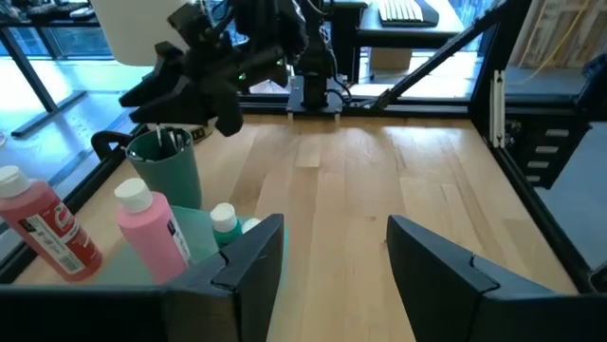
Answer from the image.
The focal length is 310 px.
<question>From the jaws, how far left or right is the green cup at (169, 174)? Answer in centimetres. Digits only. Positive means right.</question>
<answer>-19.2</answer>
<question>How far are the tips of the gripper jaws from the red bottle at (34, 212)? Answer in centimetres. Digits only.</question>
<answer>36.9</answer>
<question>How much does the wrist need to advance for the fingertips to be even with the pink bottle at (148, 224)? Answer in centimetres. Digits only.</question>
<answer>16.5</answer>
<question>Report the depth value at the green cup at (169, 174). Answer in centimetres. Digits only.</question>
<answer>40.5</answer>
<question>Is the gripper more to the left than the pink bottle at (148, 224) is?</question>
<answer>no</answer>
